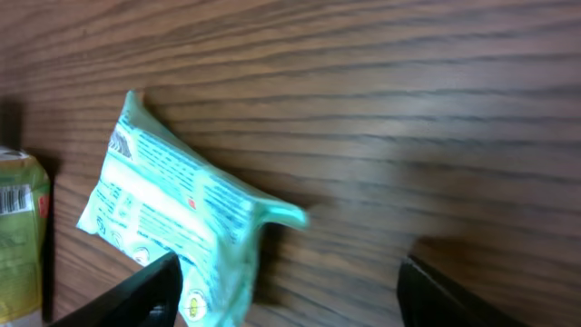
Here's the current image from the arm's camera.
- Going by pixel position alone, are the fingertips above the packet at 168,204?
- No.
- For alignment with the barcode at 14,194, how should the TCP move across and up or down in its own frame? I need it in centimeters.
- Left 18 centimeters; down 3 centimeters.
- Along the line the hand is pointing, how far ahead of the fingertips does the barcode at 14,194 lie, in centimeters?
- 9 centimeters.
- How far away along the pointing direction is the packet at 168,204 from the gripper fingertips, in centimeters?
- 4 centimeters.
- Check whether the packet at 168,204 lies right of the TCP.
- No.
